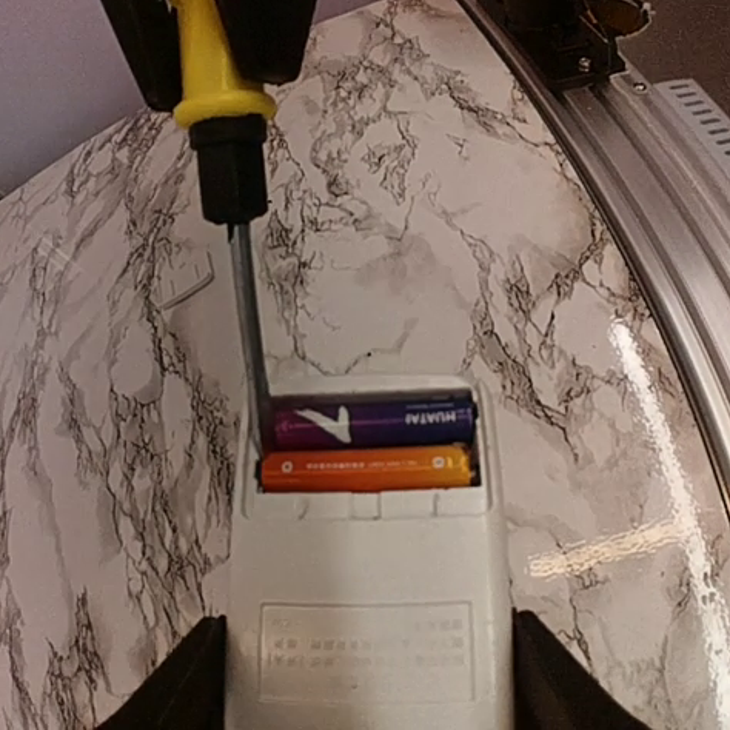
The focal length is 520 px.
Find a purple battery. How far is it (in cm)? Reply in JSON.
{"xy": [390, 422], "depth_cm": 10.7}
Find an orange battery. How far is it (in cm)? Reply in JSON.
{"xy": [438, 467], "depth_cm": 10.1}
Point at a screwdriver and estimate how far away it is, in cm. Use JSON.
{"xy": [225, 110], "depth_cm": 7.8}
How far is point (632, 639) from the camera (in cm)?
19.3
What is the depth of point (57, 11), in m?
0.448
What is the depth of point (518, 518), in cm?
23.5
